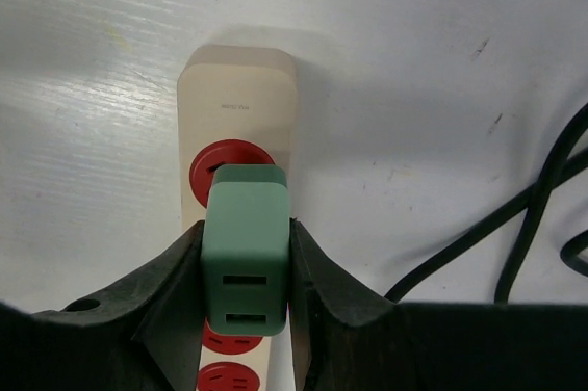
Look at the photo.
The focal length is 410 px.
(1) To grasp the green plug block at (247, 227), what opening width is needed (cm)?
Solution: 2.5
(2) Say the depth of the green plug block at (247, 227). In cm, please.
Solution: 12.3
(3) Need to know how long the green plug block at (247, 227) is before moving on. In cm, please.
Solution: 5.5
